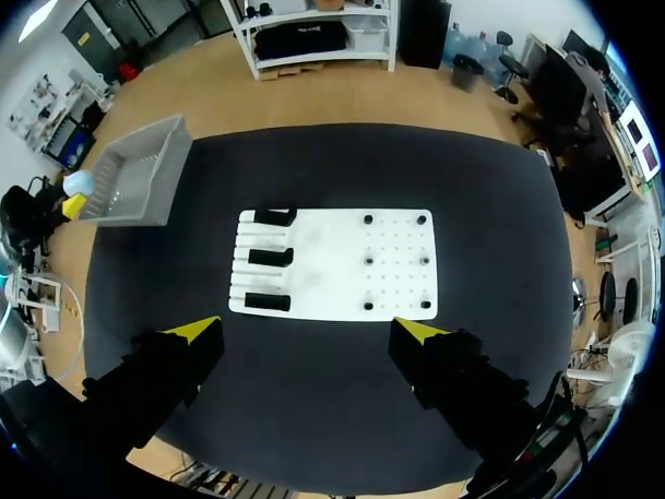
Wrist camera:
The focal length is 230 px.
board pixel: 335,264
box pixel: 134,171
